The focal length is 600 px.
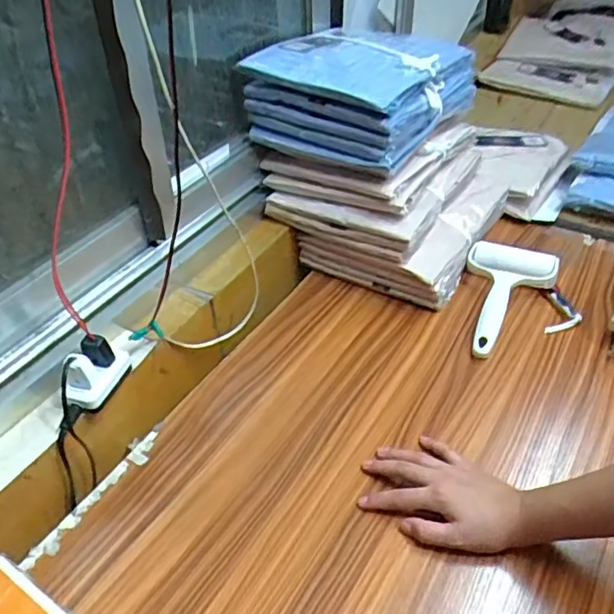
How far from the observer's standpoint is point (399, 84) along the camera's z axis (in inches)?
27.62

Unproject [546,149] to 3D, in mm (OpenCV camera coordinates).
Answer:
(406, -267, 1009)

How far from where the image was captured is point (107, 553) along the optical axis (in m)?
0.559

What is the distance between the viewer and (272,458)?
2.052 ft

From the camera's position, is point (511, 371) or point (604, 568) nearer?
point (604, 568)

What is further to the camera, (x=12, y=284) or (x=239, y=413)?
(x=239, y=413)

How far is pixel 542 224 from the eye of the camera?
2.993 ft

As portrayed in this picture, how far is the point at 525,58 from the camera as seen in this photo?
1.378 meters

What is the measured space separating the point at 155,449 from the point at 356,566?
0.800ft

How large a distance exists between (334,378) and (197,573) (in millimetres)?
265

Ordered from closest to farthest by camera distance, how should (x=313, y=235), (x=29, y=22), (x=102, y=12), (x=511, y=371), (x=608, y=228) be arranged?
(x=102, y=12) → (x=29, y=22) → (x=511, y=371) → (x=313, y=235) → (x=608, y=228)

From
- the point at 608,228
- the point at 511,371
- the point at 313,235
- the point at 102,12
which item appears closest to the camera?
the point at 102,12

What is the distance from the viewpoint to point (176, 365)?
0.706 meters

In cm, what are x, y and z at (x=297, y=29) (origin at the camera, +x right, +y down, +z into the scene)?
(-1.3, -39.4, 84.7)

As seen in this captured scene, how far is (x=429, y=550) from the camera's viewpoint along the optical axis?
0.546 metres

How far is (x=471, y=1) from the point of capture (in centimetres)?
134.9

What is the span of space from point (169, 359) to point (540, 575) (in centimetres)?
43.9

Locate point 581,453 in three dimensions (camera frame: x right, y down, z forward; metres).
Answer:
(0.289, 0.154, 0.627)

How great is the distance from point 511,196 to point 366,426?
1.528 ft

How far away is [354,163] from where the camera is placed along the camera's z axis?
0.733 metres

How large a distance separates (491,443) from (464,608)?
0.180m

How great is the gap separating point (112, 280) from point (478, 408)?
0.438 metres

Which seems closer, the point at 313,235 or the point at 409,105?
the point at 409,105
